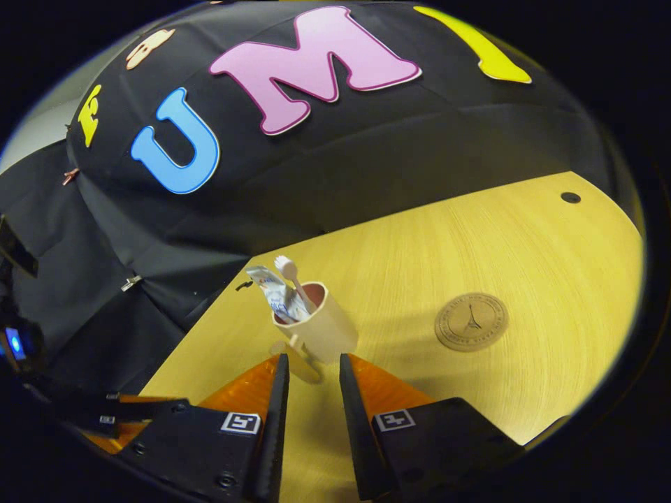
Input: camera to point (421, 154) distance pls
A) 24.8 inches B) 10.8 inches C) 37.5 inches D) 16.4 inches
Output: D) 16.4 inches
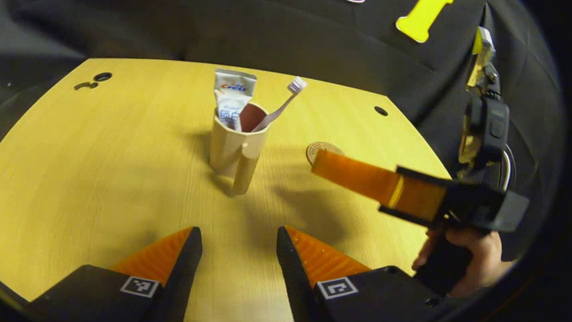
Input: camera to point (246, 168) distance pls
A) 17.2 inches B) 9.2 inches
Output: B) 9.2 inches
